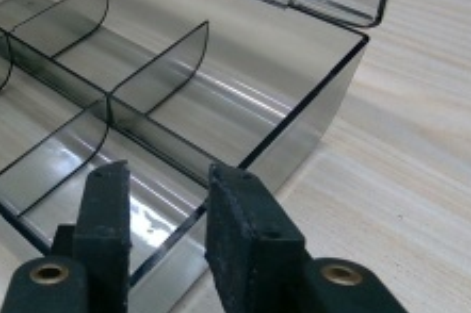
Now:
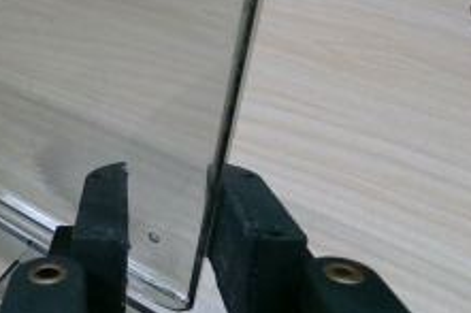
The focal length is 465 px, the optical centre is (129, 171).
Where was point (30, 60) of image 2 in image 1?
out of view
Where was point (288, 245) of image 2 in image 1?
on the gripper
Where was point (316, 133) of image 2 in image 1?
out of view
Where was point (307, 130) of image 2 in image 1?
out of view
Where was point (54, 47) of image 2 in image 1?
out of view
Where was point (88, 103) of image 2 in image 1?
out of view
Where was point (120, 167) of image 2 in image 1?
moved
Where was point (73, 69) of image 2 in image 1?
out of view
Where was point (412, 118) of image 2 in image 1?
out of view
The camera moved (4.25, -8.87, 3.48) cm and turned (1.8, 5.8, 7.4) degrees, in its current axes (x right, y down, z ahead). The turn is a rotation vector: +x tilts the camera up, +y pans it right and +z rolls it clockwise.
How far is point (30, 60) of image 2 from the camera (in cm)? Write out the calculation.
In image 1: out of view, so can't triangulate
Depth by eye ≈ 8.8 cm
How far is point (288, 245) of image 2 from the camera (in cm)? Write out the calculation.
In image 1: it moves with the camera, so can't triangulate
Depth by eye ≈ 7.4 cm
